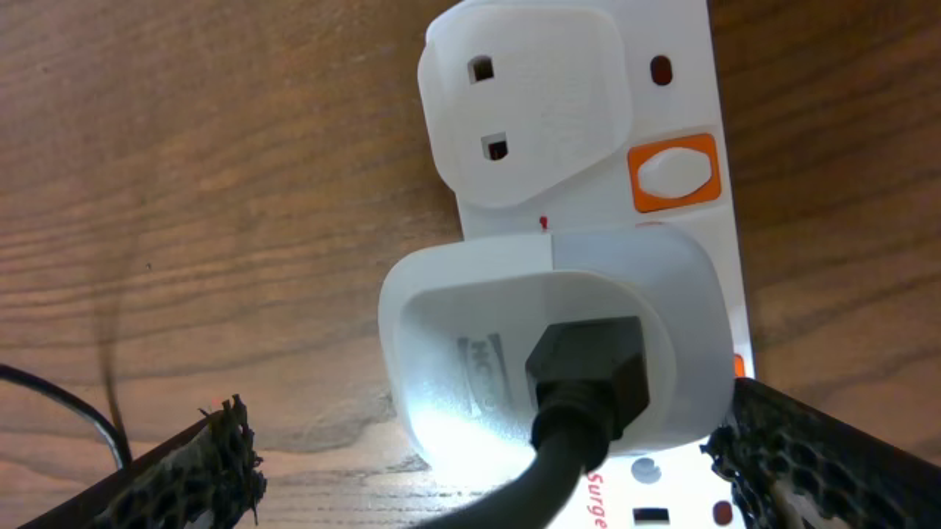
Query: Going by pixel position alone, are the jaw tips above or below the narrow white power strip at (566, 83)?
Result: In the frame, the jaw tips are below the narrow white power strip at (566, 83).
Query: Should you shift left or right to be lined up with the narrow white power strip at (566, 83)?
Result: The answer is right.
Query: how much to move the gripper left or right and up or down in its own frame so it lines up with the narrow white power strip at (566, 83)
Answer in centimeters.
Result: It's 2.3 centimeters right and 6.3 centimeters up.
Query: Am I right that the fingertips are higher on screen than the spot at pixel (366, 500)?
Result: Yes.
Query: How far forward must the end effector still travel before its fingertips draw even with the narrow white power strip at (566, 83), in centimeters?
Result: Still 4.5 centimeters.
